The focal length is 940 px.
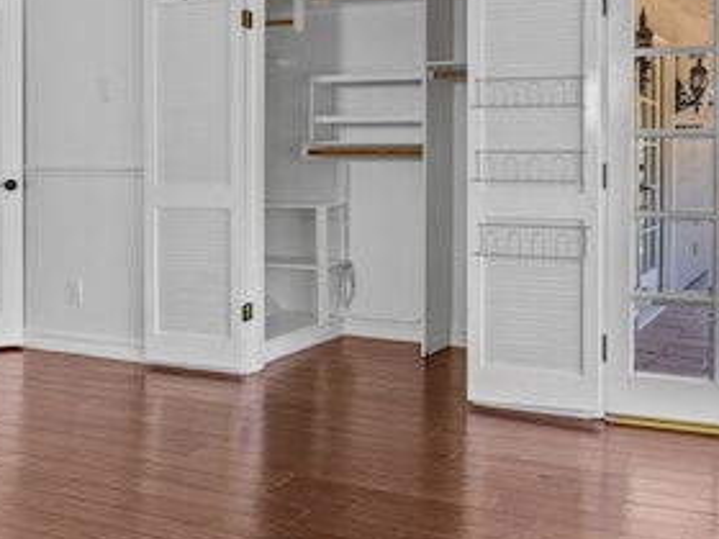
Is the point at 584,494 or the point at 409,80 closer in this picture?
the point at 584,494

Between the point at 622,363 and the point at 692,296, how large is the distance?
429 mm

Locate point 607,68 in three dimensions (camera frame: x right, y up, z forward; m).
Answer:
(1.07, 0.87, 3.87)

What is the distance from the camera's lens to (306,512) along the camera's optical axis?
121 inches

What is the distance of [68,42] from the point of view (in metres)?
5.44

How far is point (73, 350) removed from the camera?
5.59 meters

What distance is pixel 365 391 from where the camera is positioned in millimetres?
4583

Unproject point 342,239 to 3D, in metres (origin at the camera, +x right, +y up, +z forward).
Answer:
(-0.09, 0.20, 5.85)

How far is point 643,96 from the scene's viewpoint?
151 inches

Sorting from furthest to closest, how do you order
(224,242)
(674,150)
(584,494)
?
1. (224,242)
2. (674,150)
3. (584,494)

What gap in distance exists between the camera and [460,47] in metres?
5.37

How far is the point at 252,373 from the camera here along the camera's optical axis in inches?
196

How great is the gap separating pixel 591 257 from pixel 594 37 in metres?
0.95

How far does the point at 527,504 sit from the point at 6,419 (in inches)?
92.0

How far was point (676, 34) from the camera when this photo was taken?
3711 mm

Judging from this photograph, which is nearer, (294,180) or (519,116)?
(519,116)

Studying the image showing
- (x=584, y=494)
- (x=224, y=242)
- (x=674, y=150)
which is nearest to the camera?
(x=584, y=494)

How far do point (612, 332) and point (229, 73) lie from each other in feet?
7.59

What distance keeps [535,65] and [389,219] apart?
1.92 m

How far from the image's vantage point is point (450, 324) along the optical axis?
5.53m

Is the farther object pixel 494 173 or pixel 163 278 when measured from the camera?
pixel 163 278

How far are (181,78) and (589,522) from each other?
10.4 feet

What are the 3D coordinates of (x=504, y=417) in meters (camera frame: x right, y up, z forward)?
(0.64, -0.63, 4.13)
